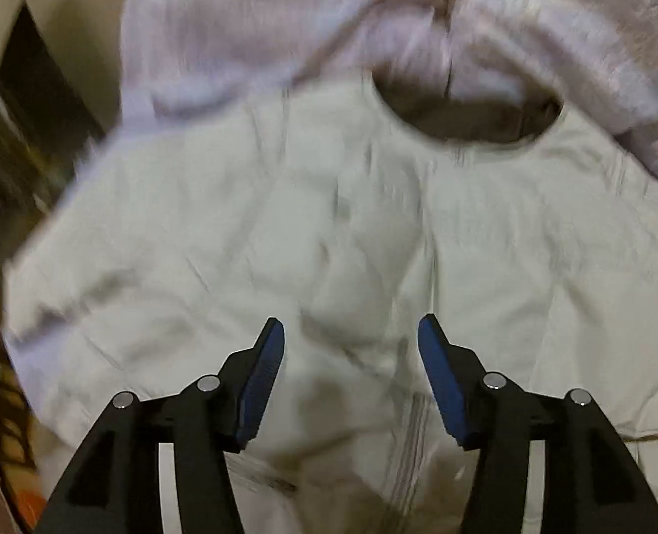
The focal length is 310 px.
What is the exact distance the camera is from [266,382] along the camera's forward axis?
0.098 meters

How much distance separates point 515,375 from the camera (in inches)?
5.40

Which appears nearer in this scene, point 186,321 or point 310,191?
point 186,321

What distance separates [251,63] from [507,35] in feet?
0.962

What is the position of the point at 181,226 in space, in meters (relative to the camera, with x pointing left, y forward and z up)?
(0.127, 0.238, 0.033)

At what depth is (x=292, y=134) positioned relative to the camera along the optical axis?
0.262m

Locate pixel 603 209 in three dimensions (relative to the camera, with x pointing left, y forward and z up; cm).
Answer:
(-22.4, 17.2, 4.3)

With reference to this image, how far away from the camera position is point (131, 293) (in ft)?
0.693

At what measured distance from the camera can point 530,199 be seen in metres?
0.193

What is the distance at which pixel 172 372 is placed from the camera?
0.161m

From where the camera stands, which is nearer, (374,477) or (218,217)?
(374,477)

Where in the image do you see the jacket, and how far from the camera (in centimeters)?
[352, 240], 20.2 centimeters

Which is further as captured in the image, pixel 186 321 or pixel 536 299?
pixel 186 321

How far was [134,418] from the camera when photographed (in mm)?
62

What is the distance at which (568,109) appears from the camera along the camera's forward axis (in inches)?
7.42

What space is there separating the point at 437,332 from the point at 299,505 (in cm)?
10.9

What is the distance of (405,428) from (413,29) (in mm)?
342

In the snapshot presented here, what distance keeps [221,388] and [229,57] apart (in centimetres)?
39.5
